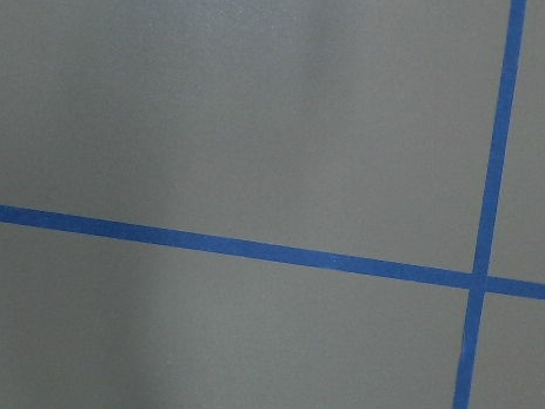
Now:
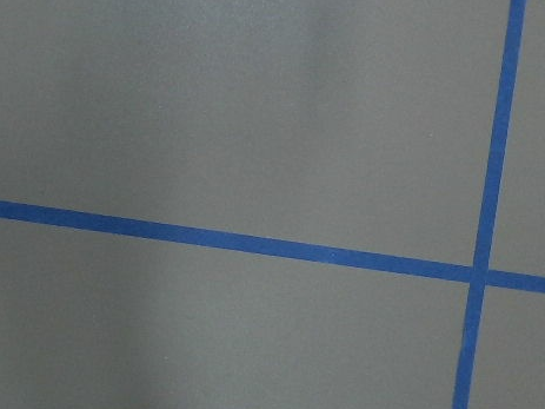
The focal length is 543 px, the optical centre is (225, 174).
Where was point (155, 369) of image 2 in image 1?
[158, 373]
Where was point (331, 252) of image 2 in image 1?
[332, 258]
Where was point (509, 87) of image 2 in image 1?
[508, 96]
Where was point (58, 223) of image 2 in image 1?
[62, 228]
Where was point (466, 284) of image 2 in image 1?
[466, 291]
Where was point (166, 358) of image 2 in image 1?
[169, 363]
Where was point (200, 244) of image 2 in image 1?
[203, 250]
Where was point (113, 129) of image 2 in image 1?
[118, 135]
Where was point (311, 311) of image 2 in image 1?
[312, 317]
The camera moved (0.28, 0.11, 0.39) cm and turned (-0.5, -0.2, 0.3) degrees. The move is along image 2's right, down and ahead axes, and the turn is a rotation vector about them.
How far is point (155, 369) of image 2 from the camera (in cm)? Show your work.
Match in image 1: (158, 373)
Lens distortion: small
Without the rotation = (158, 373) rotated by (0.5, 0.2, -0.3) degrees = (161, 368)
Shift in x = 161 - 155 = 6 px, too small to triangulate
Depth by eye ≈ 32.1 cm
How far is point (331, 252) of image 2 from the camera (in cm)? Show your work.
Match in image 1: (332, 258)
Lens distortion: small
Without the rotation = (332, 258) rotated by (0.5, 0.2, -0.3) degrees = (334, 253)
Shift in x = 334 - 331 = 3 px, too small to triangulate
Depth by eye ≈ 33.0 cm
